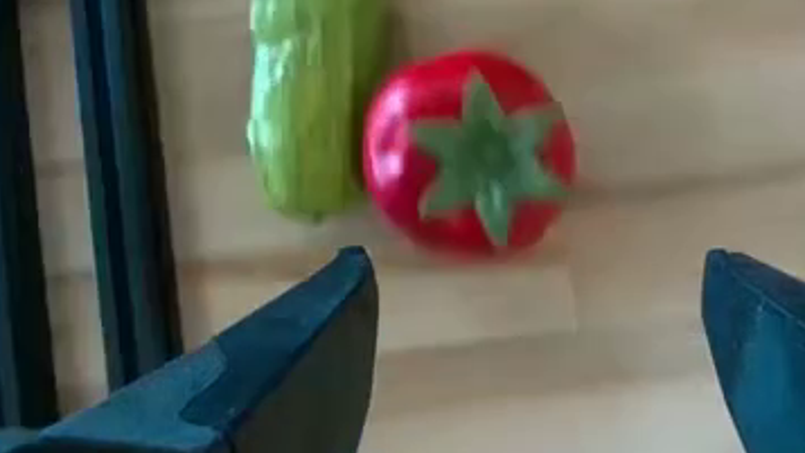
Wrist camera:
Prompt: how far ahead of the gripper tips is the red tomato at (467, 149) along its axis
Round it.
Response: 11 centimetres

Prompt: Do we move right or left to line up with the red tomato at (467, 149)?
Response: left

